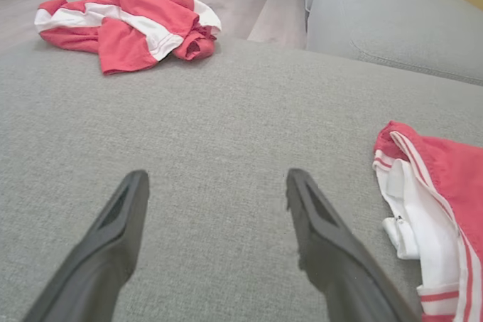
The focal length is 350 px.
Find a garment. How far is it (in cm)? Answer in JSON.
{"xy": [128, 25], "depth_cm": 39.7}
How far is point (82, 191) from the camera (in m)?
0.238
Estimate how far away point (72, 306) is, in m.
0.062
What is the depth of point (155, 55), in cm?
37.9
